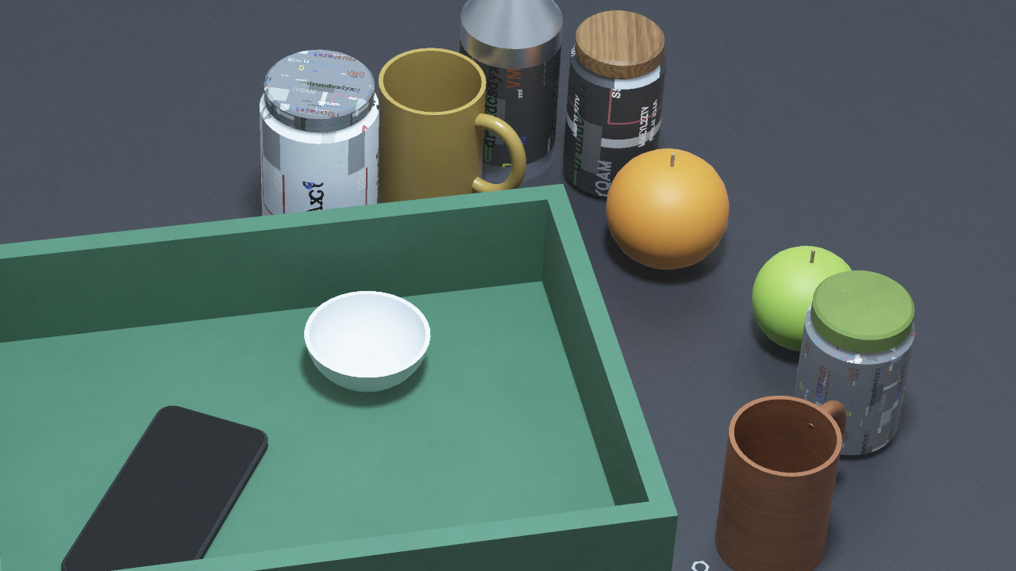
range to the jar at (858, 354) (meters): 1.8
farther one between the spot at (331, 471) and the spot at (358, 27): spot at (358, 27)
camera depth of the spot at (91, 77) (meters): 2.1
